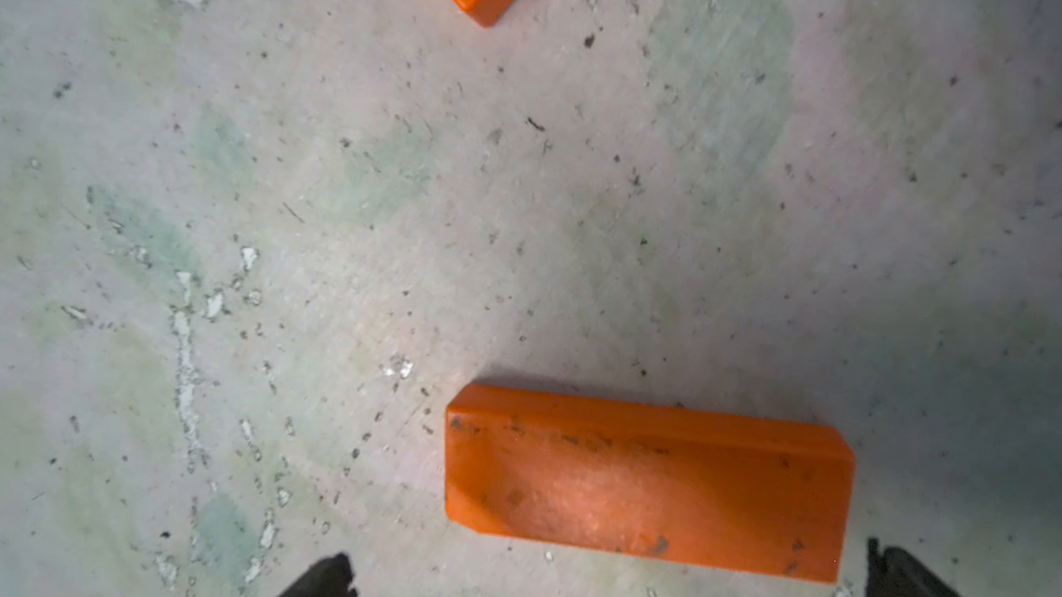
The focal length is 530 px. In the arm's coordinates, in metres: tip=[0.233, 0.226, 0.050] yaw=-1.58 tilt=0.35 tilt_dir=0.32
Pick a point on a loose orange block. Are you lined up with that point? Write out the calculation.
Loose orange block: at (652, 486)
Spot straight below the gripper: (612, 505)
Gap right in the picture ~ 0.009 m
Gap up in the picture ~ 0.005 m
Picture right, in the arm's axes = (cos(yaw), sin(yaw)) = (cos(-1.58), sin(-1.58)) = (-0.009, -1.000)
Picture up, in the arm's axes = (-sin(yaw), cos(yaw)) = (1.000, -0.009)
Move = gap right * picture right + gap up * picture up = 0.009 * (-0.009, -1.000) + 0.005 * (1.000, -0.009) = (0.005, -0.009) m
Goal = tip + move = (0.233, 0.226) + (0.005, -0.009) = (0.238, 0.217) m
Distance to move = sqrt(0.005**2 + (-0.009)**2) = 0.010 m
Lined up (within 0.02 m)? 0.010 < 0.02, so yes
